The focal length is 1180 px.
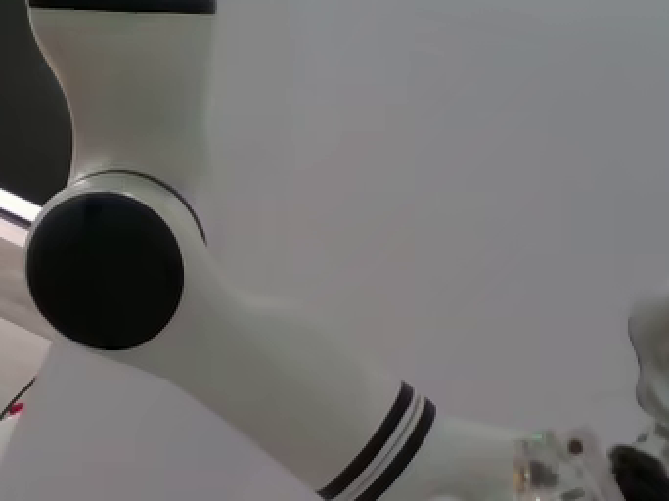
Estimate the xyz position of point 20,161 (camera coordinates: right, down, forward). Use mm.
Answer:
(-1426, -404, 5374)

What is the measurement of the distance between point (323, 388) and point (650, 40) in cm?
45.8

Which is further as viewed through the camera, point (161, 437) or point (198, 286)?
point (161, 437)

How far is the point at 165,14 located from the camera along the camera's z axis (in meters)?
0.461

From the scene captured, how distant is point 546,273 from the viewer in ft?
2.709

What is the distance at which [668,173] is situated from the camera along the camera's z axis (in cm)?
82.0

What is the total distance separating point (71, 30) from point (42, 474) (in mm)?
488

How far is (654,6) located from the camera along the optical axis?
82.6cm

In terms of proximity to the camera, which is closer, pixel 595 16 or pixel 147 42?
pixel 147 42

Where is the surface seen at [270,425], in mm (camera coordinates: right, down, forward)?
(-26, 71, 479)

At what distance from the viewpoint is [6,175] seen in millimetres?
5393

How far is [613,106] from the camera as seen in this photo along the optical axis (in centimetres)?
82.6

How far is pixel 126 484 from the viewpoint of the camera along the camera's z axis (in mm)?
854

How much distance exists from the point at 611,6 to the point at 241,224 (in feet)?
0.977

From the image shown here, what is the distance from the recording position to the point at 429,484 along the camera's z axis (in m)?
0.485

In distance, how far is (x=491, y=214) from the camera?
2.730 ft

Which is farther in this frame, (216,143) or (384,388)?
(216,143)

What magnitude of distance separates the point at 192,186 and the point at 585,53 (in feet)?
1.401

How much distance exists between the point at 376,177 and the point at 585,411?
0.717 feet

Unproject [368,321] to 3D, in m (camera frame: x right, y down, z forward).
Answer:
(0.024, 0.051, 0.838)

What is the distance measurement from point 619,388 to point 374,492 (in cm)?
37.7
